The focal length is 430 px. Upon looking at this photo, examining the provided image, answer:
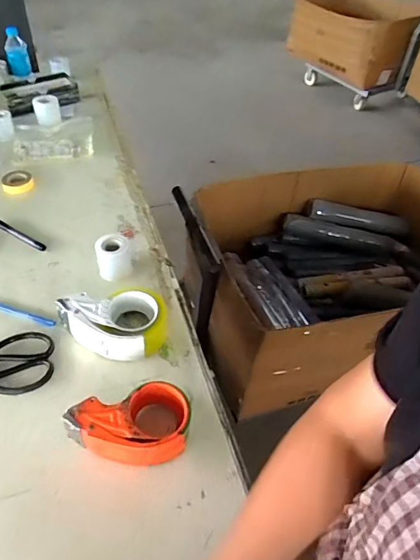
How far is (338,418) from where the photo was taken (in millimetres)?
411

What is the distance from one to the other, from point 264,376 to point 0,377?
0.68 meters

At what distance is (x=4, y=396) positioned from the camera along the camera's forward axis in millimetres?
616

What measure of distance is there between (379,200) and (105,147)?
901mm

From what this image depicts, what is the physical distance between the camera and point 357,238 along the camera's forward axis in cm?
148.2

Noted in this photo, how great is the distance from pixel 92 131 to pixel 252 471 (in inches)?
41.49

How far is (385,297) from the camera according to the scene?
1315 mm

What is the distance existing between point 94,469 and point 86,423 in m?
0.06

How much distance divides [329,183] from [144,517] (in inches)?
45.87

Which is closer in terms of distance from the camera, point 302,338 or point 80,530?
point 80,530

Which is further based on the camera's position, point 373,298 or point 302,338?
point 373,298

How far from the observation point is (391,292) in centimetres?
132.0

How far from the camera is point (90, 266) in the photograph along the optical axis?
79.9 cm

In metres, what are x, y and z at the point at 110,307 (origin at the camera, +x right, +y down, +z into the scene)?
(-0.158, 0.042, 0.673)

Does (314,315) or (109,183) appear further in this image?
(314,315)

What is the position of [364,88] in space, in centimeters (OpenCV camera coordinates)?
(87.5, -108.4, 239.8)

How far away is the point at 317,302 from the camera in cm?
137.6

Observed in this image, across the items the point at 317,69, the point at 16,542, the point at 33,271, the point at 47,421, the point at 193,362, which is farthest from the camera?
the point at 317,69

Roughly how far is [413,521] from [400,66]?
8.521 feet

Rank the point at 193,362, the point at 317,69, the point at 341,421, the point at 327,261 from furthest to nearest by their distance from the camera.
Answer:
1. the point at 317,69
2. the point at 327,261
3. the point at 193,362
4. the point at 341,421

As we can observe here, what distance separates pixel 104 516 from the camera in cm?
51.9

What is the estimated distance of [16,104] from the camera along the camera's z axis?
1.15 metres

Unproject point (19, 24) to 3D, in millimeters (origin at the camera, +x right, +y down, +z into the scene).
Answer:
(-610, -817, 1303)
